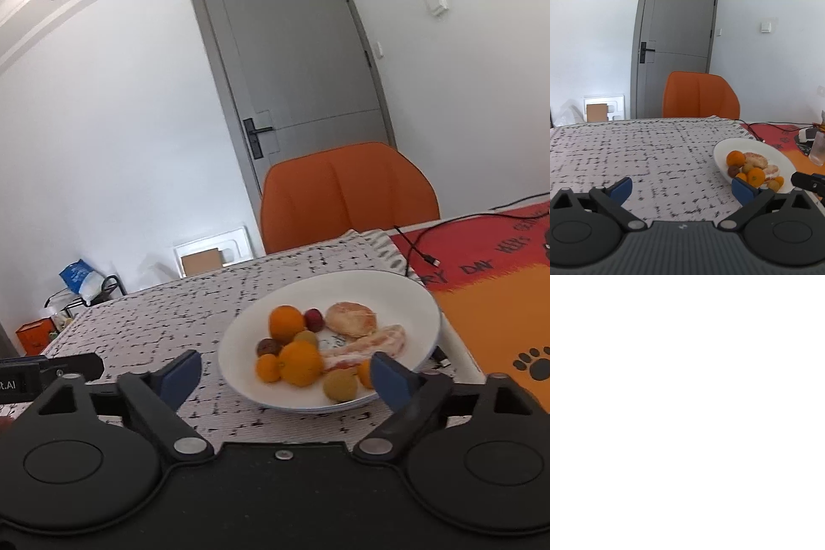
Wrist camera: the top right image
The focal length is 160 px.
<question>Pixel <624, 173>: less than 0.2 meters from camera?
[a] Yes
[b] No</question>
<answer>[b] No</answer>
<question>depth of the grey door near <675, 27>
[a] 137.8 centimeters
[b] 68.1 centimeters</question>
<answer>[a] 137.8 centimeters</answer>
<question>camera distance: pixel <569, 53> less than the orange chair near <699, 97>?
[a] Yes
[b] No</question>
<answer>[b] No</answer>
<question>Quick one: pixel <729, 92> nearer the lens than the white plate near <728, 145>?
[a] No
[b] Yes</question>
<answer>[a] No</answer>
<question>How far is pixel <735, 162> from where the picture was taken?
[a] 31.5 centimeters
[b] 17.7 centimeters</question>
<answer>[a] 31.5 centimeters</answer>
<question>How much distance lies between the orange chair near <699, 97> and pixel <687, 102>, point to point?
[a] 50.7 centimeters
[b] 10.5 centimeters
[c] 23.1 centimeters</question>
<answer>[b] 10.5 centimeters</answer>
